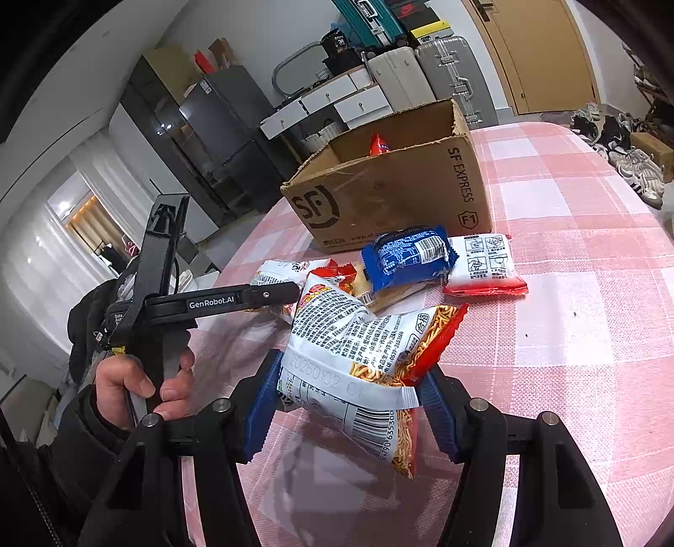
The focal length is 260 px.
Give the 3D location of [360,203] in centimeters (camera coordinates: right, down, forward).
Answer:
(1.1, -8.4, 24.2)

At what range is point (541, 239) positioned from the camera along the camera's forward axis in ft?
0.607

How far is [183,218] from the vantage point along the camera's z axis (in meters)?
0.188

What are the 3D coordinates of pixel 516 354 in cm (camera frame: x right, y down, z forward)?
(11.1, 4.2, 14.3)

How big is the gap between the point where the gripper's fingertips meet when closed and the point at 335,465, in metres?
0.092

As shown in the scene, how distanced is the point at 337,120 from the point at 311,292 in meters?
1.951

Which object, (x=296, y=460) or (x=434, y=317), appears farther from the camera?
(x=296, y=460)

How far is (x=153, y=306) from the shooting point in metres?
0.153

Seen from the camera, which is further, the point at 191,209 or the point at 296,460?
the point at 191,209

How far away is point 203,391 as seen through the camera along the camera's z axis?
0.285 meters

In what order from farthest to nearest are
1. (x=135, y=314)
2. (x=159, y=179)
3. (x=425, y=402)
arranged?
(x=159, y=179) > (x=135, y=314) > (x=425, y=402)

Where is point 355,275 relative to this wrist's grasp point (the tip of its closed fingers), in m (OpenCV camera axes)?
(0.004, -0.049, 0.087)

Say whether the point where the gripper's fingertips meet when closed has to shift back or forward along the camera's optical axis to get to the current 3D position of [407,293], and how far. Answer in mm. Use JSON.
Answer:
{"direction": "forward", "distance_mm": 77}

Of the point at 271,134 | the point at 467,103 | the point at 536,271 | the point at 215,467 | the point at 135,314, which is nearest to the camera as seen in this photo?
the point at 215,467

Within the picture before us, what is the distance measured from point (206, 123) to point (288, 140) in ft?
2.534

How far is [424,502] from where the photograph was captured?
10.7cm

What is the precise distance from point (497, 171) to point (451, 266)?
0.696 ft

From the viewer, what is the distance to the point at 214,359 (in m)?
0.321

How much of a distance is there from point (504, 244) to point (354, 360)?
150 millimetres

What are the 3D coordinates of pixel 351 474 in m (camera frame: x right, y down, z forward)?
(0.001, 0.124, 0.143)

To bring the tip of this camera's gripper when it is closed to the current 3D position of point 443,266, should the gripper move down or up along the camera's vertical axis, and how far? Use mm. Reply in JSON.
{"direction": "up", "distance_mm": 54}

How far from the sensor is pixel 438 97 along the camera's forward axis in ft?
3.962

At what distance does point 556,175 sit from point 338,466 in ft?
1.258

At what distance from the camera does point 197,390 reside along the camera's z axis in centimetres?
29.3

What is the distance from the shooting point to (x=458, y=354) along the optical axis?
0.548 feet

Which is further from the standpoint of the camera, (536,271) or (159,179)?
(159,179)

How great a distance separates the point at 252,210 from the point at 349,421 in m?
2.678
